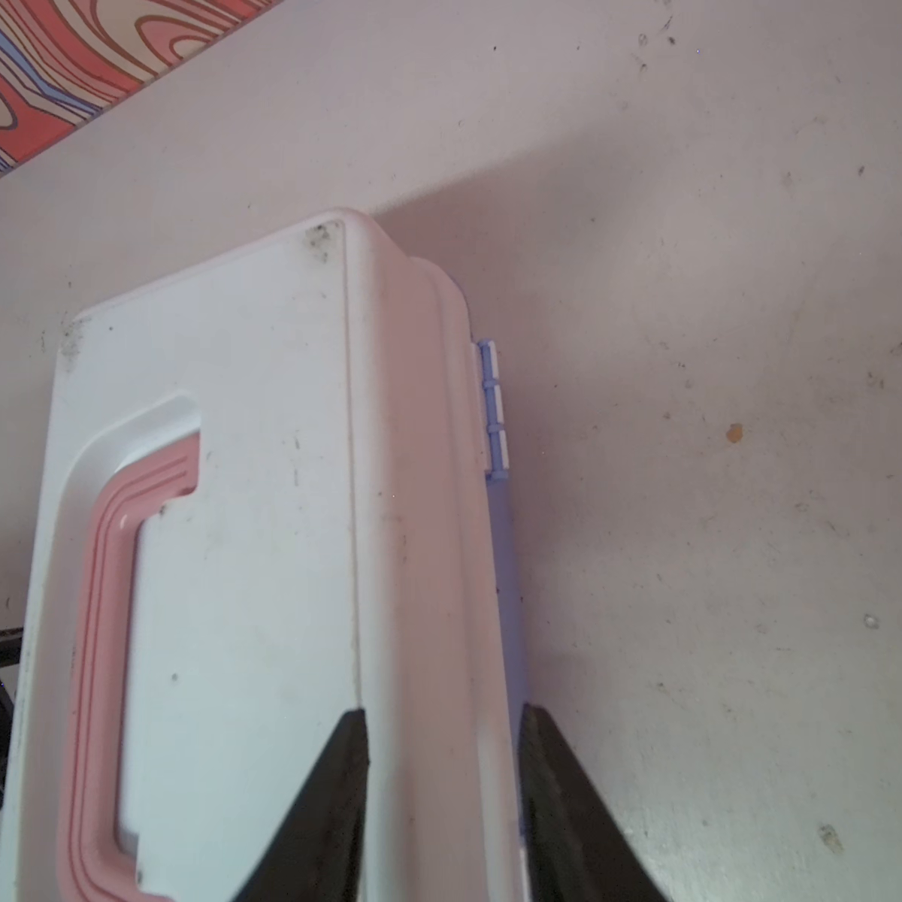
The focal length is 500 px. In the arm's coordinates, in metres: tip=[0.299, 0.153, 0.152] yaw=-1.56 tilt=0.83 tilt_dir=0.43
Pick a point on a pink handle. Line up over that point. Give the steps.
Pink handle: at (95, 866)
Going straight down, the gripper lands at: (494, 697)
Gap right in the picture ≈ -0.118 m
Gap up in the picture ≈ -0.046 m
Picture right, in the arm's axes = (cos(yaw), sin(yaw)) = (cos(-1.56), sin(-1.56)) = (0.011, -1.000)
Picture up, in the arm's axes = (-sin(yaw), cos(yaw)) = (1.000, 0.011)
Move = gap right × picture right + gap up × picture up = -0.118 × (0.011, -1.000) + (-0.046) × (1.000, 0.011) = (-0.047, 0.117) m
Goal = tip + move = (0.299, 0.153) + (-0.047, 0.117) = (0.252, 0.270) m
Distance to move = √((-0.047)² + 0.117²) = 0.126 m
Lined up to begin with (within 0.02 m)? 0.126 ≥ 0.02, so no
